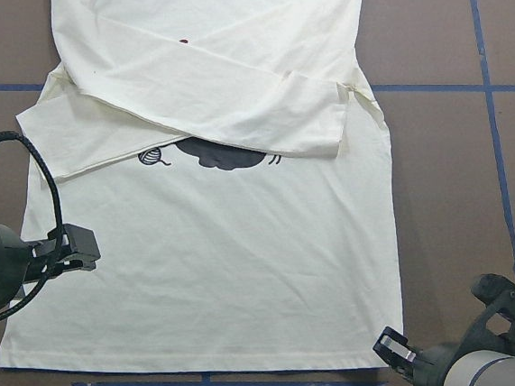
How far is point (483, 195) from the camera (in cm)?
85.0
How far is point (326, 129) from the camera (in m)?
0.861
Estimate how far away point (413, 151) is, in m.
0.864
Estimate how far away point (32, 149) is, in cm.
85.6
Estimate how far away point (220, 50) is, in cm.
91.6
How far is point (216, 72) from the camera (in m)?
0.902
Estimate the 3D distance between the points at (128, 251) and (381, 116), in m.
0.392
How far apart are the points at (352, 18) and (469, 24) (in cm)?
17.6
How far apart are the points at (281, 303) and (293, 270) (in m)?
0.045
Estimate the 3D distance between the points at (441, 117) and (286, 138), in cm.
22.4
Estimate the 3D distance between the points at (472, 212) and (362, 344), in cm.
23.5
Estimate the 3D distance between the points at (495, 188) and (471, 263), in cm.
11.2
